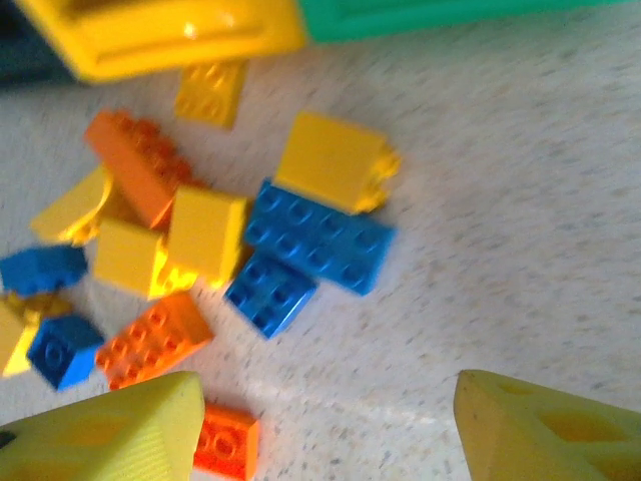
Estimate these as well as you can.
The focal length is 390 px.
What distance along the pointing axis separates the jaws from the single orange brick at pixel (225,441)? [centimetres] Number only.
6.8

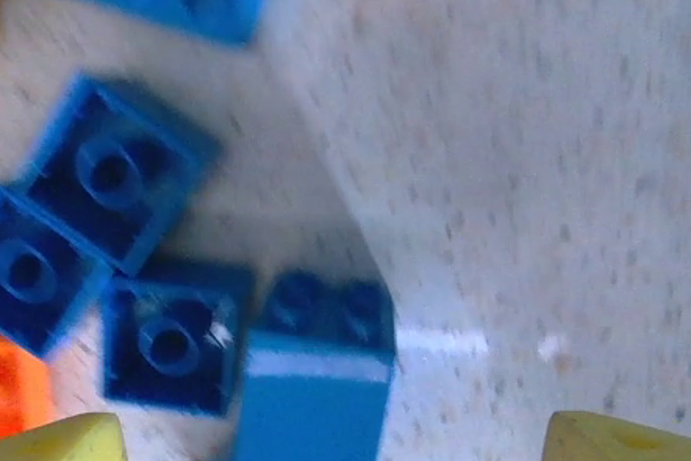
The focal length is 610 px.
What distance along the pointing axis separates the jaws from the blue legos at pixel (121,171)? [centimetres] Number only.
5.9

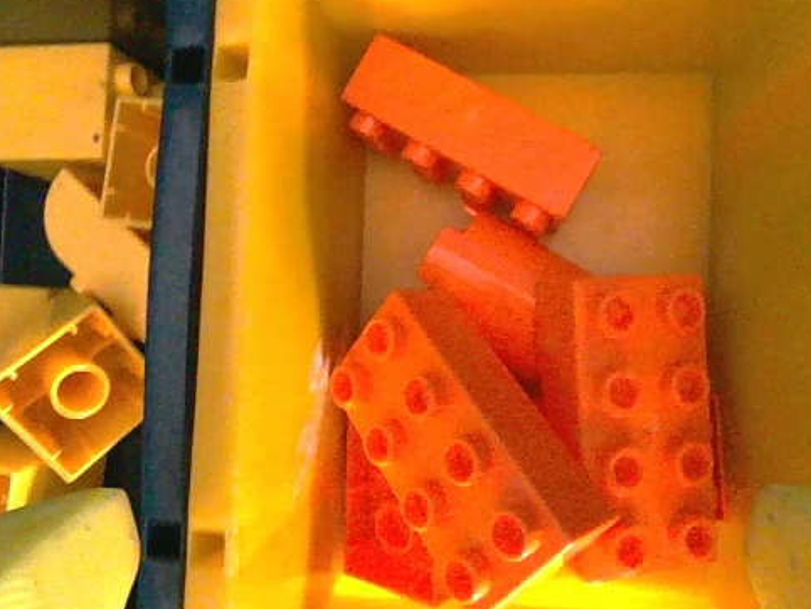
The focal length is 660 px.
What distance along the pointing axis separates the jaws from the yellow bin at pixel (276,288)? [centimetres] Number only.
4.8

